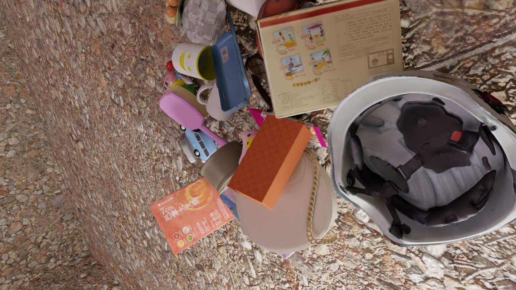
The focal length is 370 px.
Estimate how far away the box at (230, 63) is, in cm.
77.5
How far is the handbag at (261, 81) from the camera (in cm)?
76.9
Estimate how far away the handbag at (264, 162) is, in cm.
74.7
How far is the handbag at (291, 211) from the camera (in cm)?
79.6
